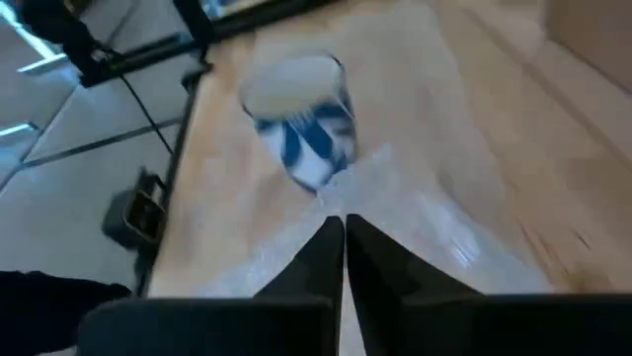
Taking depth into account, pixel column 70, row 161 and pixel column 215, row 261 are 2.273 m apart.
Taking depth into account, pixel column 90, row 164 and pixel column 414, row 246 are 2.211 m apart.
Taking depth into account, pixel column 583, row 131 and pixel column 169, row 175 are 0.430 m apart.
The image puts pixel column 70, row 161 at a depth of 2.023 m.
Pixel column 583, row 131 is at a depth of 0.278 m.
